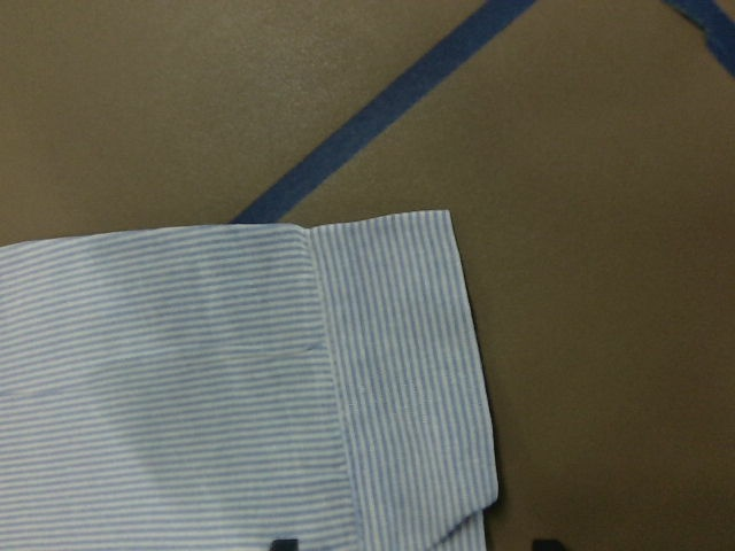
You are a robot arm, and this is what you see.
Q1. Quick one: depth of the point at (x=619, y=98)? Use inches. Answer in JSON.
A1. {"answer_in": 6.0}

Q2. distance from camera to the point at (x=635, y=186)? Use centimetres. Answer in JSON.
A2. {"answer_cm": 15.2}

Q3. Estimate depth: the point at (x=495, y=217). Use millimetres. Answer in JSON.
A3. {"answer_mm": 159}

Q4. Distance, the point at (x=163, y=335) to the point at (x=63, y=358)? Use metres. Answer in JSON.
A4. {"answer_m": 0.038}

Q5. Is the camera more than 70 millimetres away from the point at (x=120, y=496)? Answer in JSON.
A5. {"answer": true}

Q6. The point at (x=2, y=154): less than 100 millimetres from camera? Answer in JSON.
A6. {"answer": false}

